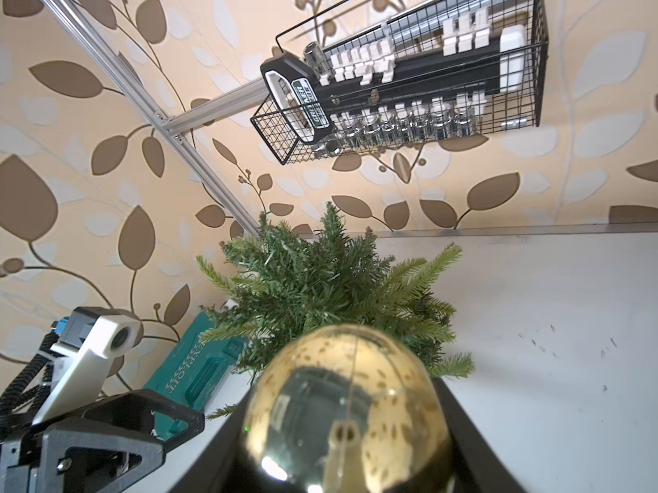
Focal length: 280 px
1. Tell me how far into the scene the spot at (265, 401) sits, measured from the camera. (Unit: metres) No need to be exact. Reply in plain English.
Measured from the camera, the spot at (265, 401) is 0.07 metres away.
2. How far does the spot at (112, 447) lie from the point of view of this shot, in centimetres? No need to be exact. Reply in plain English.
From where the picture was taken, the spot at (112, 447) is about 21 centimetres away.
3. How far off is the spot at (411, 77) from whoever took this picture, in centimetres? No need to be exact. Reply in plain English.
The distance from the camera to the spot at (411, 77) is 28 centimetres.
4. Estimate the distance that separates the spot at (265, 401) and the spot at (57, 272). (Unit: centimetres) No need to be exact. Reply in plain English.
The real-world distance between the spot at (265, 401) and the spot at (57, 272) is approximately 79 centimetres.
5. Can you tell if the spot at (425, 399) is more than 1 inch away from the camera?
yes
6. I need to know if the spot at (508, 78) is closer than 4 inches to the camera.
no
